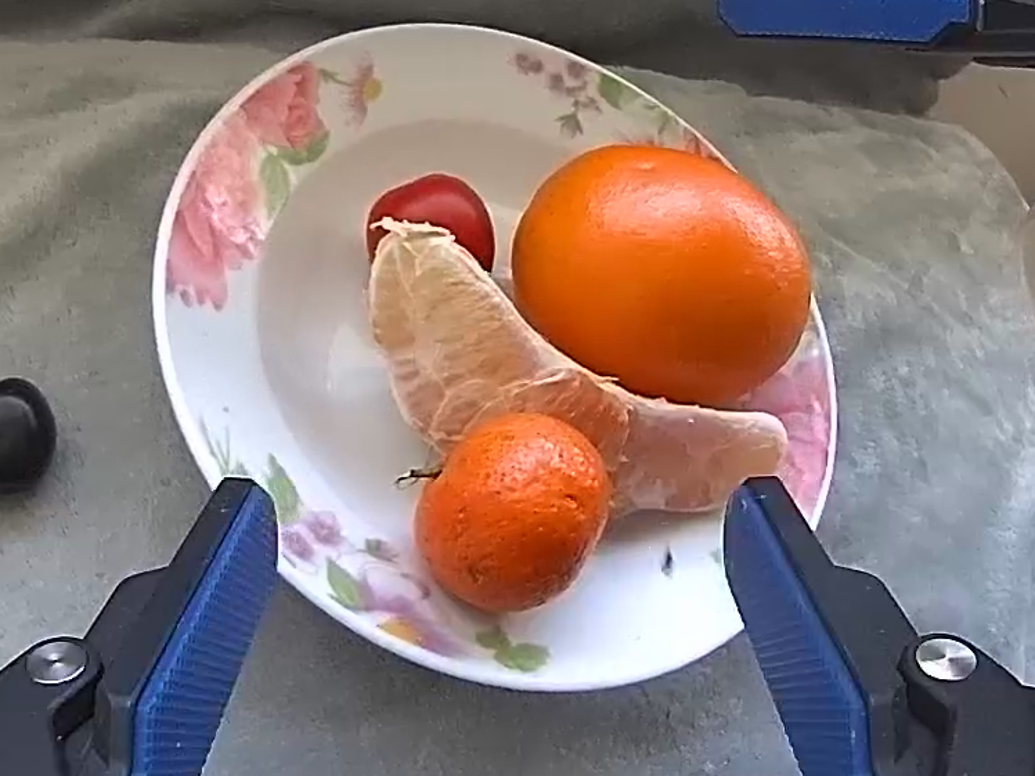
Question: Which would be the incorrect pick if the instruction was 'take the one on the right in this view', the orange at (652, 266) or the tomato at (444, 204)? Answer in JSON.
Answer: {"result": "the tomato"}

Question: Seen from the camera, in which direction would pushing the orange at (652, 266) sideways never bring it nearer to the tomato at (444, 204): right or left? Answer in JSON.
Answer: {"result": "right"}

